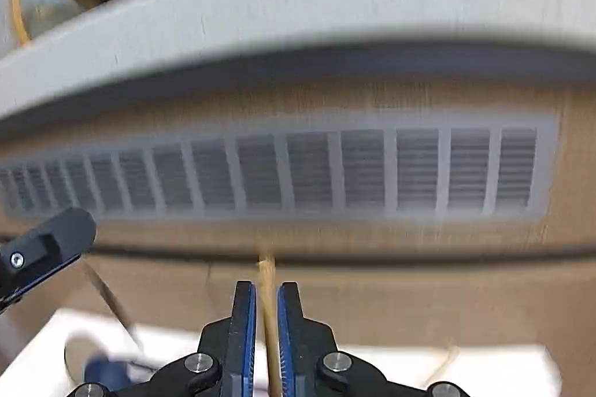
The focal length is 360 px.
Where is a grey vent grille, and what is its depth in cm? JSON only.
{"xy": [383, 165], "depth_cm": 23.4}
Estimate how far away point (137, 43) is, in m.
0.218
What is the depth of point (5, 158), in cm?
34.8
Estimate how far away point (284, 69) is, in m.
0.226
